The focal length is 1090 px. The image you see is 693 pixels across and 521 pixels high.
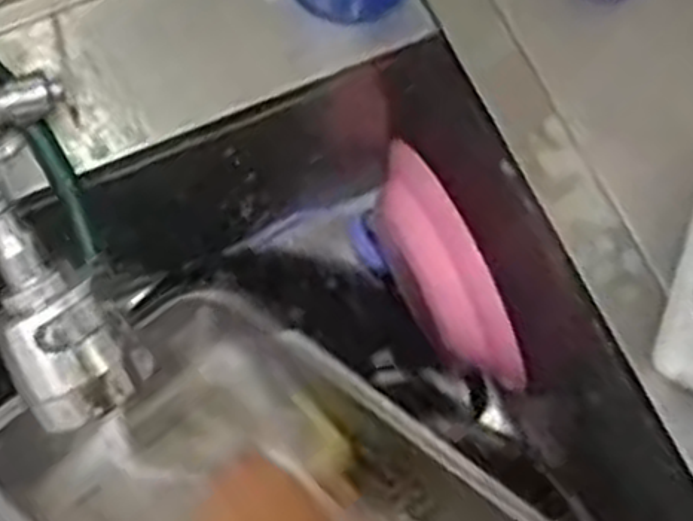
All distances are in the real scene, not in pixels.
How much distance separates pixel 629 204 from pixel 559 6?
0.478 ft

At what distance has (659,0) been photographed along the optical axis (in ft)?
2.462

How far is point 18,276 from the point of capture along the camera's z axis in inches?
14.98

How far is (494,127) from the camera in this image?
2.352ft

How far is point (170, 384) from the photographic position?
71.7 cm

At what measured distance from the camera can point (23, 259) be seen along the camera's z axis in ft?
1.251

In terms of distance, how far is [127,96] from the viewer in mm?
734

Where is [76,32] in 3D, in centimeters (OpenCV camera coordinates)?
(-18.3, -15.5, 71.1)

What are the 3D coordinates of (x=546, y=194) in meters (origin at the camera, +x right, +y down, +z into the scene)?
(0.122, -0.043, 0.699)

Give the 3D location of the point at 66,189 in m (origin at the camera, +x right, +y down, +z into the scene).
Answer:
(-0.176, -0.044, 0.665)

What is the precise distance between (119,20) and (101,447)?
0.285 meters

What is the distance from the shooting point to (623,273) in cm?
68.3

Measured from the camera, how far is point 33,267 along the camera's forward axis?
38.3 centimetres

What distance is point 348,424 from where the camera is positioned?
674 mm
